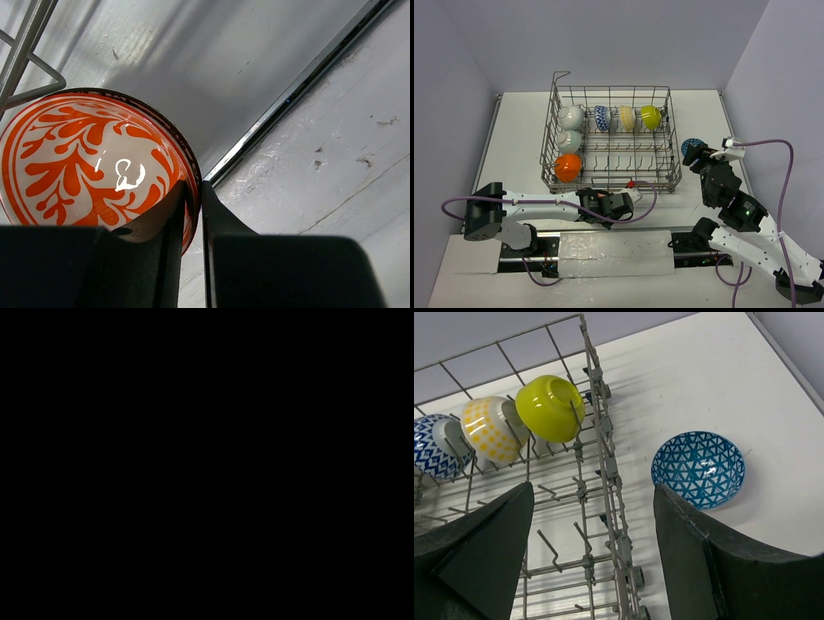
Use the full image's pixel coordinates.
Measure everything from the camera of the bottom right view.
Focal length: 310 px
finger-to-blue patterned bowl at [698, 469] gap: 337 mm.
